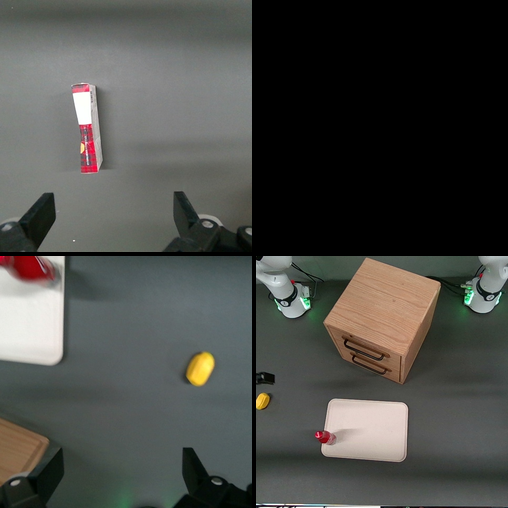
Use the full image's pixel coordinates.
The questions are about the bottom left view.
At what distance from the camera does the bottle at [26, 266] appear? Measure in millimetres. The depth of the bottle at [26, 266] is 308 mm.
Check whether the surface at [88, 371] lies at a greater depth than the surface at [225, 470]. no
Please report the distance between the lens and the tray at [10, 324]. Measure in millimetres. From the lens, the tray at [10, 324] is about 450 mm away.
Is the camera closer to the surface at [207, 399] than to the surface at [88, 489]? yes
Along the viewing direction, how far away is the surface at [4, 494]? Measure in millimetres. From the lens, the surface at [4, 494] is about 90 mm away.
How much distance separates the camera from the surface at [45, 357]? Measure in millimetres. The camera sees the surface at [45, 357] at a depth of 475 mm.
I'd like the distance from the camera to the surface at [231, 419]. Measure in millimetres. The estimated depth of the surface at [231, 419] from the camera is 554 mm.
